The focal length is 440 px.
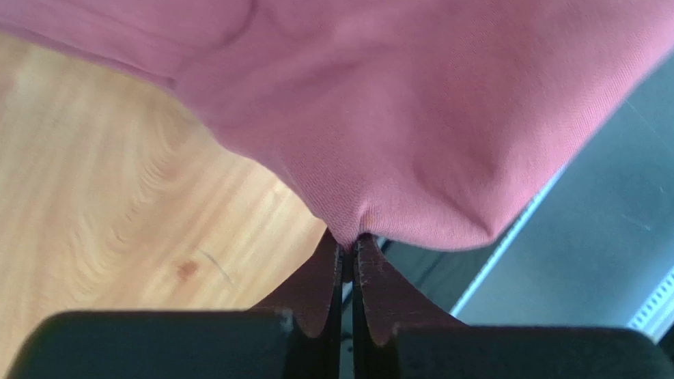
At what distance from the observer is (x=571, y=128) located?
0.133 metres

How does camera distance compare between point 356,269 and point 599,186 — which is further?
point 599,186

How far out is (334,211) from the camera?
0.406 ft

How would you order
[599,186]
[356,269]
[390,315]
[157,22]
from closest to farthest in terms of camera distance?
[390,315] < [356,269] < [157,22] < [599,186]

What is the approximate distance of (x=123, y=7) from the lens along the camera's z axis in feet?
0.735

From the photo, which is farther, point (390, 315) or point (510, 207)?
point (510, 207)

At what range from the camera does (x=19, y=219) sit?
0.267 m

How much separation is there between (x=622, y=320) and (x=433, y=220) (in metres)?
0.636

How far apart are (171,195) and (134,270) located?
0.061 metres

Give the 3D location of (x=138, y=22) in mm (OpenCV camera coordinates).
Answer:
(-103, -87, 229)

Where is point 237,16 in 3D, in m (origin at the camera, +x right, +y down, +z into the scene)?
(-0.054, -0.094, 0.240)

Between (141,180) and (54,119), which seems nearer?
(54,119)

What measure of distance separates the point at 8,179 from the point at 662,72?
54.8 cm

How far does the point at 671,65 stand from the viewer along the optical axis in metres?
0.424

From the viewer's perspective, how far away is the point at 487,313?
1.580 ft

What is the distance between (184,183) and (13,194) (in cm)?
9.4

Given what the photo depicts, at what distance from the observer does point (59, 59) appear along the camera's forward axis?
0.239m

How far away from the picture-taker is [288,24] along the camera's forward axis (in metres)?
0.226

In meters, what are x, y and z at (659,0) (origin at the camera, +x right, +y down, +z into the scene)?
(0.096, -0.056, 0.125)

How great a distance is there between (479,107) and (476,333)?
0.115m

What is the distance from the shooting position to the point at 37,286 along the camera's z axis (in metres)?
0.289

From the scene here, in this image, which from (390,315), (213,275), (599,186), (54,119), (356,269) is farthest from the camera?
(599,186)

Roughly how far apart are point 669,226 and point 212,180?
57.8 cm
